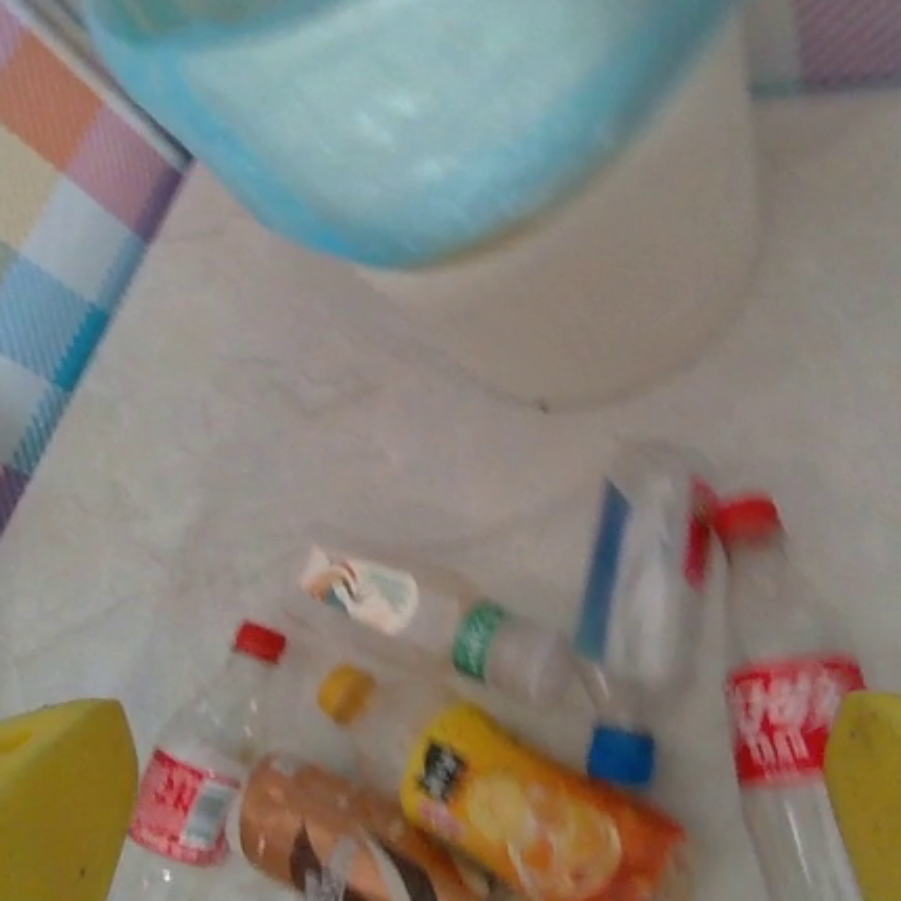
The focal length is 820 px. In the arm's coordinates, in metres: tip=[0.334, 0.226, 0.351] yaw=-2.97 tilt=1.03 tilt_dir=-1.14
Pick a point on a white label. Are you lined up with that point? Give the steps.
White label: at (379, 594)
Spot straight below the gripper: (767, 845)
Error right in the image ≈ -0.175 m
Error up in the image ≈ 0.124 m
Image right, in the arm's axes = (cos(yaw), sin(yaw)) = (cos(-2.97), sin(-2.97)) = (-0.985, -0.171)
Image up, in the arm's axes = (-sin(yaw), cos(yaw)) = (0.171, -0.985)
Move = error right * image right + error up * image up = -0.175 * (-0.985, -0.171) + 0.124 * (0.171, -0.985) = (0.194, -0.092) m
Goal = tip + move = (0.334, 0.226) + (0.194, -0.092) = (0.528, 0.134) m
Length of the move = sqrt(0.194^2 + (-0.092)^2) = 0.215 m
Lined up (within 0.02 m)? 0.215 >= 0.02, so no
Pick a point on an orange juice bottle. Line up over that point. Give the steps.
Orange juice bottle: at (584, 849)
Spot straight below the gripper: (767, 845)
Error right in the image ≈ -0.072 m
Error up in the image ≈ 0.000 m
Image right, in the arm's axes = (cos(yaw), sin(yaw)) = (cos(-2.97), sin(-2.97)) = (-0.985, -0.171)
Image up, in the arm's axes = (-sin(yaw), cos(yaw)) = (0.171, -0.985)
Move = error right * image right + error up * image up = -0.072 * (-0.985, -0.171) + 0.000 * (0.171, -0.985) = (0.071, 0.012) m
Goal = tip + move = (0.334, 0.226) + (0.071, 0.012) = (0.405, 0.238) m
Length of the move = sqrt(0.071^2 + 0.012^2) = 0.072 m
Lined up to begin with (within 0.02 m)? 0.072 >= 0.02, so no
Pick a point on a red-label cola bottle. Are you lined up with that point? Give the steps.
Red-label cola bottle: at (793, 676)
Spot straight below the gripper: (767, 845)
Error right in the image ≈ 0.023 m
Error up in the image ≈ 0.060 m
Image right, in the arm's axes = (cos(yaw), sin(yaw)) = (cos(-2.97), sin(-2.97)) = (-0.985, -0.171)
Image up, in the arm's axes = (-sin(yaw), cos(yaw)) = (0.171, -0.985)
Move = error right * image right + error up * image up = 0.023 * (-0.985, -0.171) + 0.060 * (0.171, -0.985) = (-0.012, -0.063) m
Goal = tip + move = (0.334, 0.226) + (-0.012, -0.063) = (0.322, 0.163) m
Length of the move = sqrt((-0.012)^2 + (-0.063)^2) = 0.064 m
Lined up (within 0.02 m)? 0.064 >= 0.02, so no
